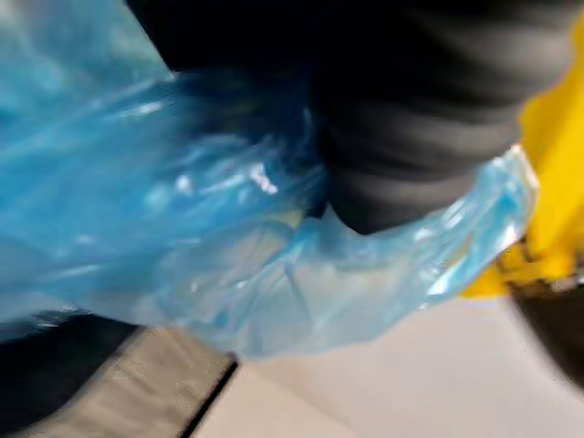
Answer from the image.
Operator: Next: pixel (234, 67) or pixel (23, 101), which is closer to the camera? Use a full sentence.
Robot: Measured from the camera, the closer of pixel (234, 67) and pixel (23, 101) is pixel (23, 101).
Operator: distance pixel (472, 30) and pixel (8, 108)
[inches] Use a full sentence.
Robot: The distance of pixel (472, 30) from pixel (8, 108) is about 5.6 inches.
Operator: distance from pixel (234, 67) to pixel (96, 185)? [inches] Tell me briefly.
Robot: Straight-line distance, pixel (234, 67) to pixel (96, 185): 2.7 inches.
Operator: Is pixel (547, 108) or is pixel (45, 210) the farther one from the camera? Use a full sentence.
Robot: Out of pixel (547, 108) and pixel (45, 210), the one further from the camera is pixel (547, 108).
